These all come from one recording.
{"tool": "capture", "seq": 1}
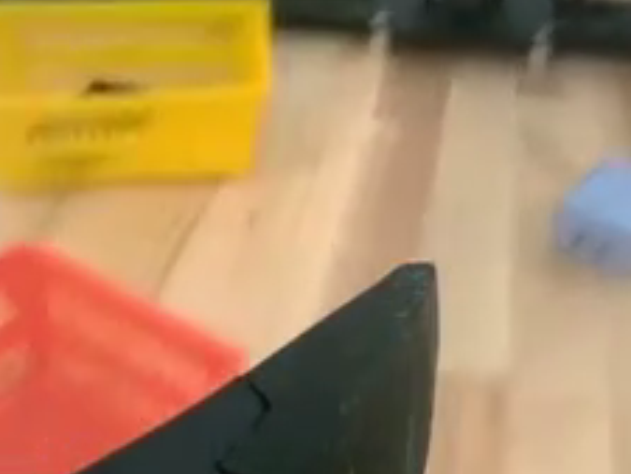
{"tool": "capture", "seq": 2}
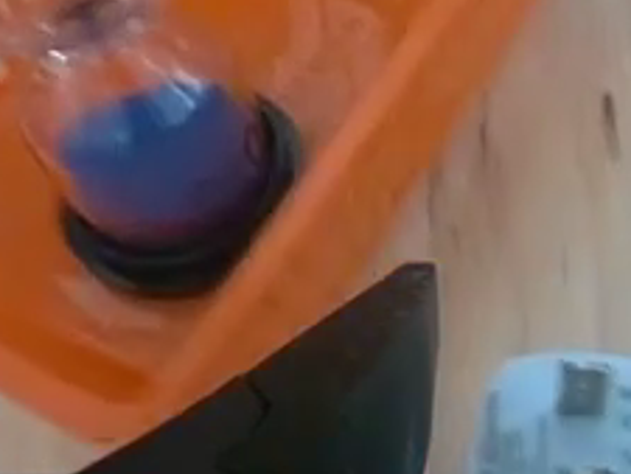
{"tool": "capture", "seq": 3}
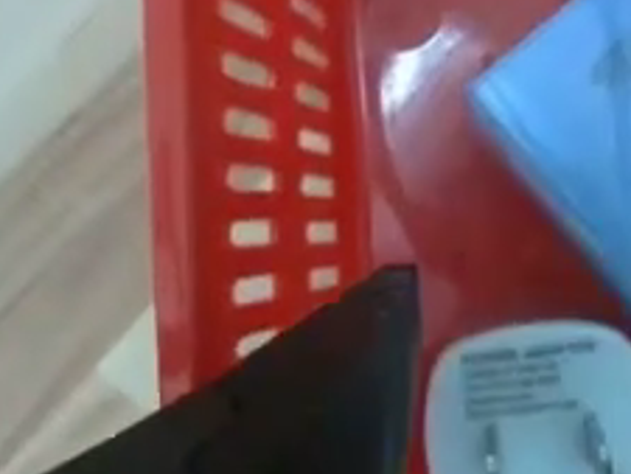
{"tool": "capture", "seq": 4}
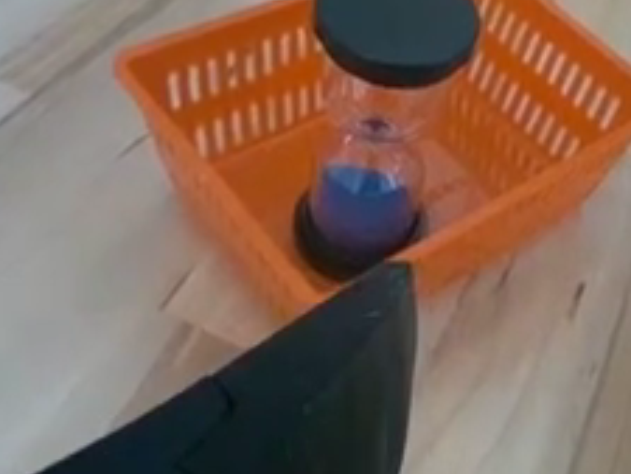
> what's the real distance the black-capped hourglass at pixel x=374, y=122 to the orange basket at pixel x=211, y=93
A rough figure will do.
Best guess: 8 cm.
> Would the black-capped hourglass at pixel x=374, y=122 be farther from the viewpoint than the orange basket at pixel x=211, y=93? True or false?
false
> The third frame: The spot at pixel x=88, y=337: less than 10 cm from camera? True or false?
false
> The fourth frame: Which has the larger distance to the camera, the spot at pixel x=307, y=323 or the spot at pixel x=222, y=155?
The spot at pixel x=222, y=155, I'd say.
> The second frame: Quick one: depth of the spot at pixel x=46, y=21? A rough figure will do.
Looks like 12 cm.
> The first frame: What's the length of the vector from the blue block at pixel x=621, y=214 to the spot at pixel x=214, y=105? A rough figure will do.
Best guess: 20 cm.
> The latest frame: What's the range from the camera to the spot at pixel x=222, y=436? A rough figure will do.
7 cm from the camera.
